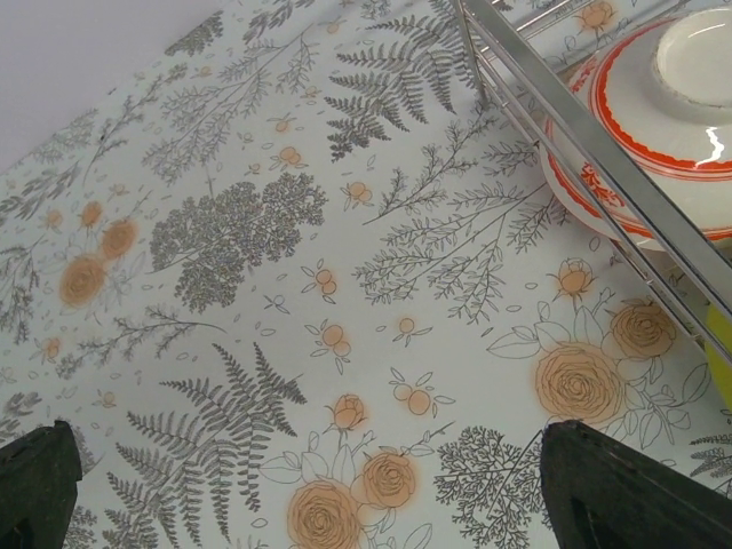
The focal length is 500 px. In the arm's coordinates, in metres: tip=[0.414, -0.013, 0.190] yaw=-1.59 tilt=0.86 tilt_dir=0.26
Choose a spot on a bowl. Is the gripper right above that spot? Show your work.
Bowl: at (677, 88)
Spot straight below the gripper: (414, 465)
Offset right in the image ≈ 0.121 m
Offset up in the image ≈ 0.133 m
Image right, in the arm's axes = (cos(yaw), sin(yaw)) = (cos(-1.59), sin(-1.59)) = (-0.019, -1.000)
Image up, in the arm's axes = (-sin(yaw), cos(yaw)) = (1.000, -0.019)
Move = offset right × image right + offset up × image up = 0.121 × (-0.019, -1.000) + 0.133 × (1.000, -0.019) = (0.131, -0.124) m
Goal = tip + move = (0.414, -0.013) + (0.131, -0.124) = (0.545, -0.137) m
Length of the move = √(0.131² + (-0.124)²) = 0.180 m
Lined up (within 0.02 m)? 0.180 ≥ 0.02, so no
